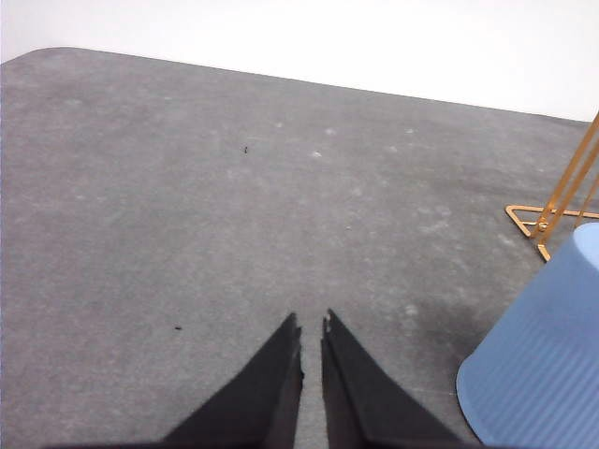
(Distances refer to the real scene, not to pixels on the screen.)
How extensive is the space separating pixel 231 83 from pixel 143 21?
17.3 centimetres

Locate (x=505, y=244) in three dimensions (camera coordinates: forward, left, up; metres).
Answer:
(0.377, -0.171, -0.018)

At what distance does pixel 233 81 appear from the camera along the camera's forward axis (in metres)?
0.65

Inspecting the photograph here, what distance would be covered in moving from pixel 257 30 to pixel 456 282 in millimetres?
518

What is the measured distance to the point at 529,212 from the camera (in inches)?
17.01

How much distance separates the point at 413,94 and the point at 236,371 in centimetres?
59.8

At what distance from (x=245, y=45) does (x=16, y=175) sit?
0.42 m

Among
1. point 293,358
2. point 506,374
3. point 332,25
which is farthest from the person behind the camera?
point 332,25

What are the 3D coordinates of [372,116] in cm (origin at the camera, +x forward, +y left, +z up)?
(60.7, -8.7, 15.4)

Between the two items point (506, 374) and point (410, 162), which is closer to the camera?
point (506, 374)

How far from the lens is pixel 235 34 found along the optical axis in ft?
2.18

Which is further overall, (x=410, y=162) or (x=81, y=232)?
(x=410, y=162)

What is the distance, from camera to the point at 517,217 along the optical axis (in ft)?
1.36

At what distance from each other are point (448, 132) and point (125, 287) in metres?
0.48

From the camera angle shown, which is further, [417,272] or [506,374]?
[417,272]

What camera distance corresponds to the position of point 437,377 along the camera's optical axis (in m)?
0.25

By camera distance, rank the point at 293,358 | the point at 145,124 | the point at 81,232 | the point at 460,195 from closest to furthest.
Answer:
the point at 293,358 → the point at 81,232 → the point at 460,195 → the point at 145,124

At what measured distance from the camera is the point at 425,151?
527 mm

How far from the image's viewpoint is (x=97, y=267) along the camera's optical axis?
0.28 meters

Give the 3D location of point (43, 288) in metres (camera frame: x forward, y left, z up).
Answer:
(0.260, 0.163, -0.039)

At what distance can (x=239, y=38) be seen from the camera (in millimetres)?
667

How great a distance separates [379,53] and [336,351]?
0.66m

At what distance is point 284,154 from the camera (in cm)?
46.2
